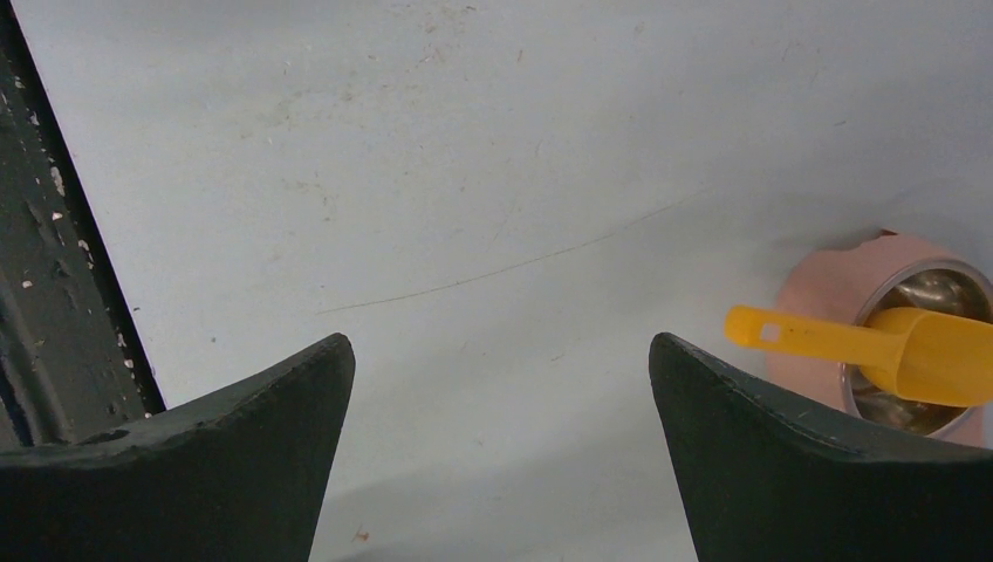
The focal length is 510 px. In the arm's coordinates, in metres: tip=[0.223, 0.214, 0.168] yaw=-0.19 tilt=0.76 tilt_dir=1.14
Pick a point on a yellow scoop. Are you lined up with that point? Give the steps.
Yellow scoop: pixel (922, 350)
Going straight down, the gripper lands at: (442, 271)
Gap right in the picture ≈ 0.304 m
Gap up in the picture ≈ -0.056 m
Picture right, in the arm's axes = (cos(yaw), sin(yaw)) = (cos(-0.19), sin(-0.19)) = (0.982, -0.189)
Picture up, in the arm's axes = (-sin(yaw), cos(yaw)) = (0.189, 0.982)
Move = gap right · picture right + gap up · picture up = 0.304 · (0.982, -0.189) + (-0.056) · (0.189, 0.982) = (0.288, -0.112) m
Target = tip + move = (0.223, 0.214) + (0.288, -0.112) = (0.511, 0.102) m
Length of the move = √(0.288² + (-0.112)²) = 0.309 m
Lined up (within 0.02 m)? 0.309 ≥ 0.02, so no
